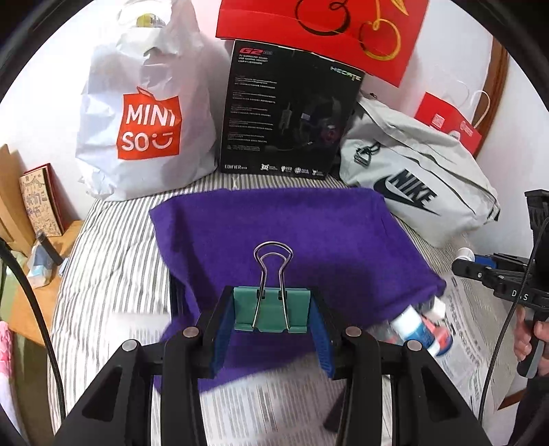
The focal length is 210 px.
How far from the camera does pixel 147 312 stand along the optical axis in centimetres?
18.3

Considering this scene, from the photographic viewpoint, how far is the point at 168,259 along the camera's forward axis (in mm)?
188

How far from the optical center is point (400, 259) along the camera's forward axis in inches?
11.24

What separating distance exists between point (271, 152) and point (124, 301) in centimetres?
31.4

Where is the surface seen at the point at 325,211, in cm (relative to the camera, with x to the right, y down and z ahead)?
(8.6, -4.3, 32.4)

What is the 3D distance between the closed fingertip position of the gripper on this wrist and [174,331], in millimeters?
87

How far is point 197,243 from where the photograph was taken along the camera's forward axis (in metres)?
0.243

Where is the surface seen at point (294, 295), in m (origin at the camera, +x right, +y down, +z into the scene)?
(0.012, 0.031, 0.110)

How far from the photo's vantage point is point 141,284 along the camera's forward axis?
0.202 meters

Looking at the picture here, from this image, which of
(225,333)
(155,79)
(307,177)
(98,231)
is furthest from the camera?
(307,177)

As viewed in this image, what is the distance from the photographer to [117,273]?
202 millimetres

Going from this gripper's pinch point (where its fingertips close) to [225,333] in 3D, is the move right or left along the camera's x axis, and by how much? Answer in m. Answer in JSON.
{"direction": "left", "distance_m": 0.021}

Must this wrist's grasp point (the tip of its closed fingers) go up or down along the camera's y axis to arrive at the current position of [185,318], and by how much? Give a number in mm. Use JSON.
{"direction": "down", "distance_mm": 34}

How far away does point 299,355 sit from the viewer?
0.587 feet

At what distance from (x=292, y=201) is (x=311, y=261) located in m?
0.096

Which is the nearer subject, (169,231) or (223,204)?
(169,231)

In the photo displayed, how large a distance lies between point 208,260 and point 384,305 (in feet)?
0.733

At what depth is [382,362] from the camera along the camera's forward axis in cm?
6.1

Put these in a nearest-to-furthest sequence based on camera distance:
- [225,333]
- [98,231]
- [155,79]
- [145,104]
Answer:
1. [225,333]
2. [155,79]
3. [145,104]
4. [98,231]

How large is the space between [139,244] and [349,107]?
15.03 inches

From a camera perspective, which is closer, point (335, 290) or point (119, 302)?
point (119, 302)

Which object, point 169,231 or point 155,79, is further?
point 169,231

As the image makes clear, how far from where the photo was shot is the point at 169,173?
0.263 meters

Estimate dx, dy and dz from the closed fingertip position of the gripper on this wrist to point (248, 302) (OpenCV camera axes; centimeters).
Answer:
(-1.2, 0.0, -2.2)

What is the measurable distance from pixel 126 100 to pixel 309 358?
0.354 m

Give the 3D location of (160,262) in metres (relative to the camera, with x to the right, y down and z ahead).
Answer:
(-0.132, 0.030, 0.224)

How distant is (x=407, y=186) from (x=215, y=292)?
1.179 feet
